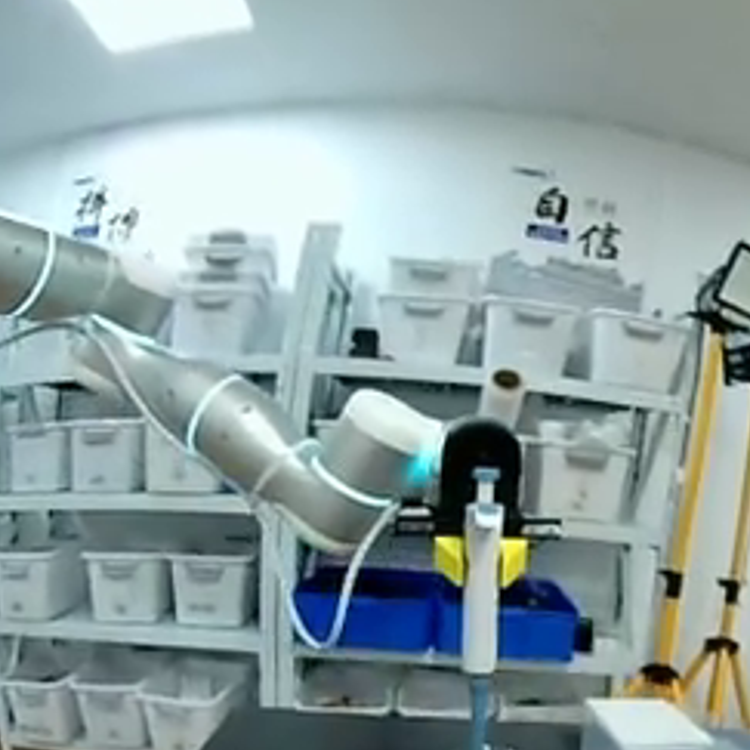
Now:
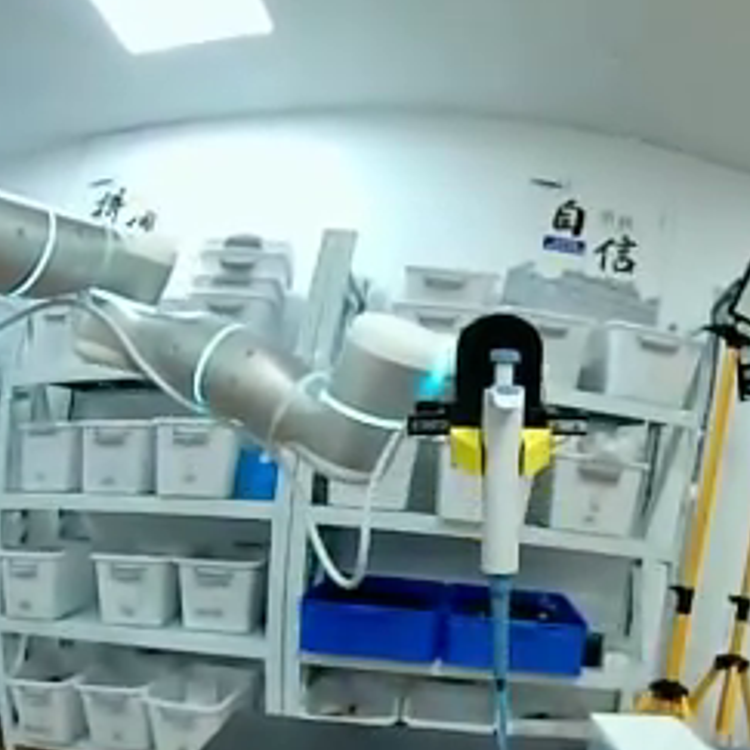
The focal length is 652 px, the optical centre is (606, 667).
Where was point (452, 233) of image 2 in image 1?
[435, 223]
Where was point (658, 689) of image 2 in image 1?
[649, 673]
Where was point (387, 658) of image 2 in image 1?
[381, 649]
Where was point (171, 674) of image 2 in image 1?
[165, 670]
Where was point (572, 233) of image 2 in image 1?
[555, 220]
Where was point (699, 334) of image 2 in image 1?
[683, 320]
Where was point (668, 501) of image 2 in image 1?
[655, 486]
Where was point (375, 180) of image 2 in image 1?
[358, 172]
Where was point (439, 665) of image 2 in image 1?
[432, 653]
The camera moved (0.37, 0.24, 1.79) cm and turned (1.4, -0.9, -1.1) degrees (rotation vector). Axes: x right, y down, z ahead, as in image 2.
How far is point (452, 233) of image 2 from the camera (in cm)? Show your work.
Match in image 1: (435, 223)
Lens distortion: too large to triangulate
Estimated depth ≈ 199.7 cm
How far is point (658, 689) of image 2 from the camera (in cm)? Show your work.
Match in image 1: (649, 673)
Lens distortion: small
With the camera's turn undone = (649, 673) rotated by (-1.4, 0.9, 1.1) degrees = (659, 690)
Parallax in x = 659 - 658 = 1 px, too small to triangulate
Estimated depth ≈ 195.0 cm
